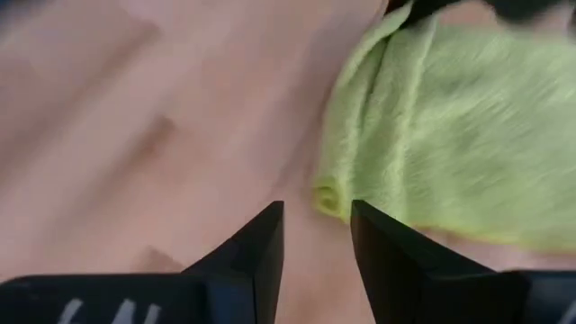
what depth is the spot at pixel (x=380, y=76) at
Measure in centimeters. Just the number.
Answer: 20
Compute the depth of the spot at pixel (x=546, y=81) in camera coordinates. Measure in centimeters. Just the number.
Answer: 20
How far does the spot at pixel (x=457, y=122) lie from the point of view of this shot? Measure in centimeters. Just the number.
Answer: 18
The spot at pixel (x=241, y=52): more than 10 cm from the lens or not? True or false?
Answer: true
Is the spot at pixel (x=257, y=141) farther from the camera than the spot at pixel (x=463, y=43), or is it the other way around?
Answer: spot at pixel (x=463, y=43)
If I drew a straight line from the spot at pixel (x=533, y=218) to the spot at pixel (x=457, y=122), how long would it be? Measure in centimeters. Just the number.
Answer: 7
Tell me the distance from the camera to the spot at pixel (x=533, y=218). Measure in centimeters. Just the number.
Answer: 16
